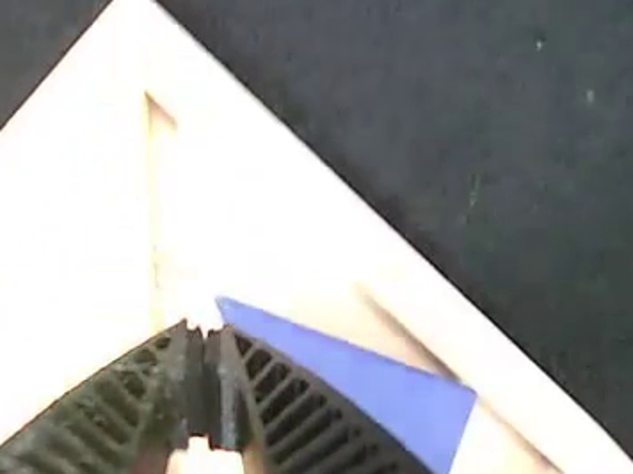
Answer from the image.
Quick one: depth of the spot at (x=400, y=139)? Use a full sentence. The depth of the spot at (x=400, y=139) is 13.9 cm.
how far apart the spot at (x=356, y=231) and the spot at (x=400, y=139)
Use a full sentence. The 3D distance between the spot at (x=356, y=231) and the spot at (x=400, y=139) comes to 1.8 cm.
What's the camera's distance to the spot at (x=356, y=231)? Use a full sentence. From the lens, the spot at (x=356, y=231) is about 14.4 cm away.
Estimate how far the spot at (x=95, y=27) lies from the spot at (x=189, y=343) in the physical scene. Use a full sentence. The spot at (x=95, y=27) lies at a distance from the spot at (x=189, y=343) of about 5.3 cm.
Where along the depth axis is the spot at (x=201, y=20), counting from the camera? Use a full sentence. In this image, the depth of the spot at (x=201, y=20) is roughly 12.9 cm.
